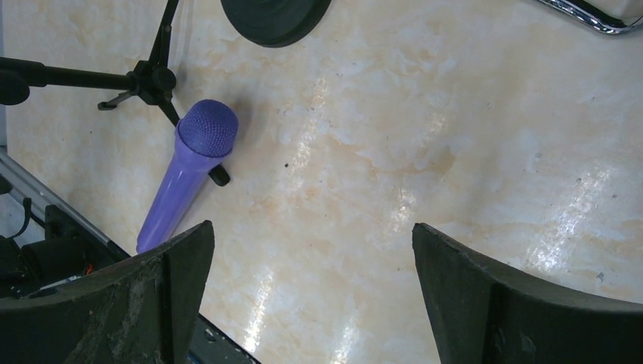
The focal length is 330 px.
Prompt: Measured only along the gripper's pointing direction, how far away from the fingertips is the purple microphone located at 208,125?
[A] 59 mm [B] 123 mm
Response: B

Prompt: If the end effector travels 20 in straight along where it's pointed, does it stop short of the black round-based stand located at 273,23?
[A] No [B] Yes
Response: A

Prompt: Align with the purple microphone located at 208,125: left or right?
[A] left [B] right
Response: A

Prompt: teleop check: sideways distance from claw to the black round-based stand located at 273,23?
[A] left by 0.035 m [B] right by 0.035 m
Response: A

